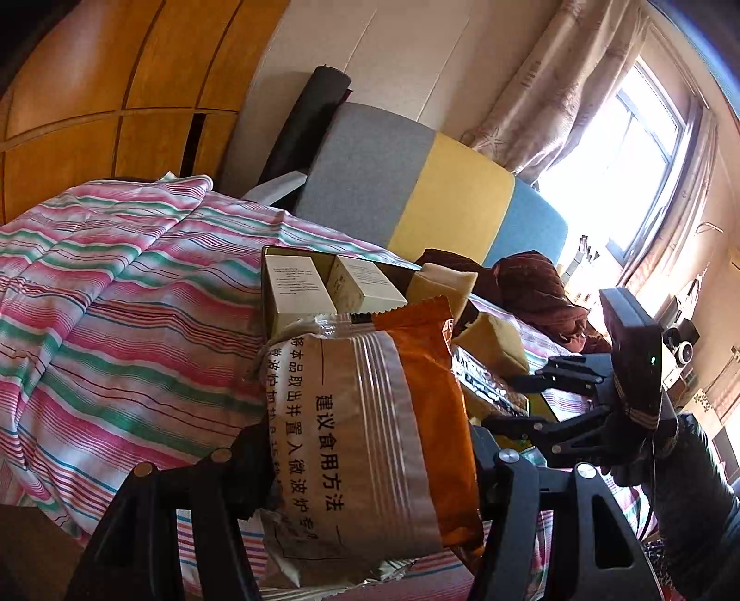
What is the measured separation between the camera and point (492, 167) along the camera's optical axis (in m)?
0.935

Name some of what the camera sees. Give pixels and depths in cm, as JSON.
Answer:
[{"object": "orange snack bag", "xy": [370, 416], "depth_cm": 8.3}]

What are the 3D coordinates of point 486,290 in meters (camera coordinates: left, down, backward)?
(-0.291, -0.077, -0.625)

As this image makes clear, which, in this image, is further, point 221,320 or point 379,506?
point 221,320

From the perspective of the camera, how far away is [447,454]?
0.249 feet

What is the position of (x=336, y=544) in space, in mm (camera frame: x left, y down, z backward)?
(8, 64, -64)

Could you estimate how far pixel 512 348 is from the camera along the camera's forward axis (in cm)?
25.6

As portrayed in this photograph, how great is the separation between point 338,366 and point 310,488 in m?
0.042

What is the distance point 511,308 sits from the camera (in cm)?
61.5

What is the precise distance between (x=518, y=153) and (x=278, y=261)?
123.2 cm

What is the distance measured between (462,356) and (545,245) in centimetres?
114.8

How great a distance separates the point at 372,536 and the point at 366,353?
6.1 centimetres

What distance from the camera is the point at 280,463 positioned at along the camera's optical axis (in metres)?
0.077

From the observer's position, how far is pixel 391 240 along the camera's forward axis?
1031mm

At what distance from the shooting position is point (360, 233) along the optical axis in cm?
102.2

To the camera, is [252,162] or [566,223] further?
[252,162]

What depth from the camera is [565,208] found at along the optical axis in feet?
3.705

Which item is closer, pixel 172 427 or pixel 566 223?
pixel 172 427
